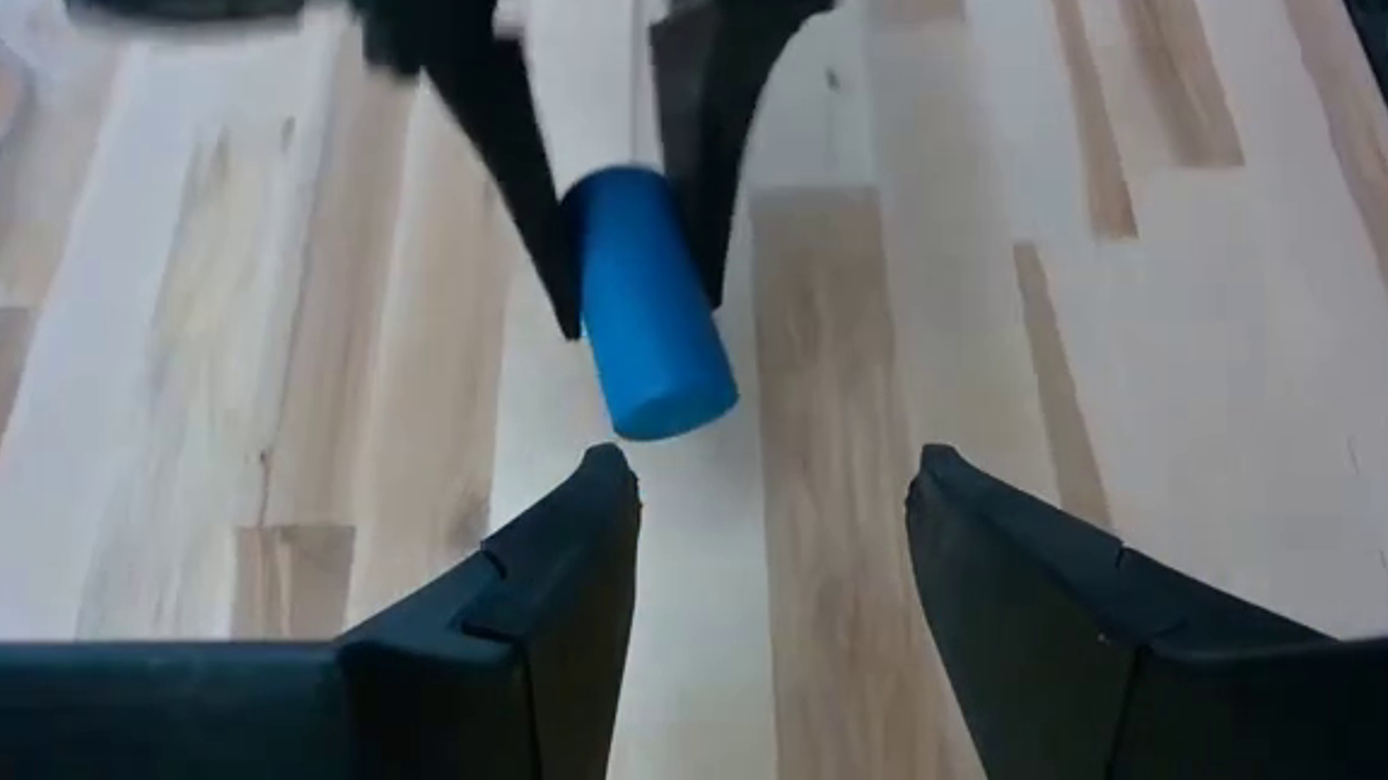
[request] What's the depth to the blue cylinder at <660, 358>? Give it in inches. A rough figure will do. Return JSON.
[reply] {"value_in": 7}
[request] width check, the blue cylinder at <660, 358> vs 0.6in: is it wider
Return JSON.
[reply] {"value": true}
